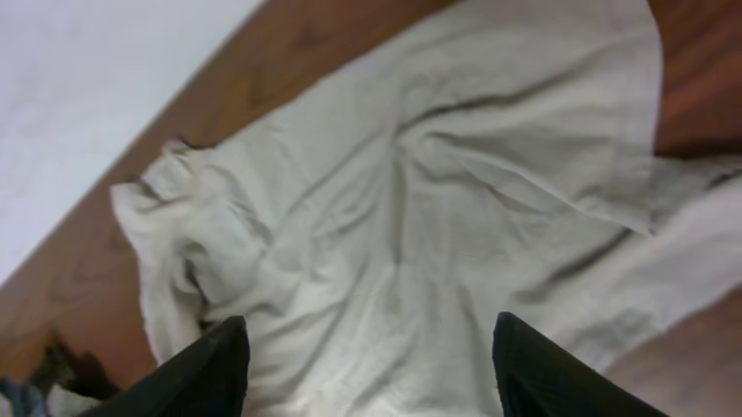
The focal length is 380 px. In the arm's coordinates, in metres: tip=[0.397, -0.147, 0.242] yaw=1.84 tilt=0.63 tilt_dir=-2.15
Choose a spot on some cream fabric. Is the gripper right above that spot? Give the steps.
Cream fabric: at (441, 209)
Spot straight below the gripper: (497, 254)
Gap right in the picture ≈ -0.049 m
Gap up in the picture ≈ 0.040 m
Picture right, in the arm's axes = (cos(yaw), sin(yaw)) = (cos(1.84), sin(1.84)) = (-0.266, 0.964)
Picture up, in the arm's axes = (-sin(yaw), cos(yaw)) = (-0.964, -0.266)
Move = gap right * picture right + gap up * picture up = -0.049 * (-0.266, 0.964) + 0.040 * (-0.964, -0.266) = (-0.026, -0.058) m
Target = tip + move = (0.397, -0.147) + (-0.026, -0.058) = (0.371, -0.205) m
Distance to move = sqrt((-0.026)^2 + (-0.058)^2) = 0.064 m
Lined up (within 0.02 m)? 0.064 >= 0.02, so no
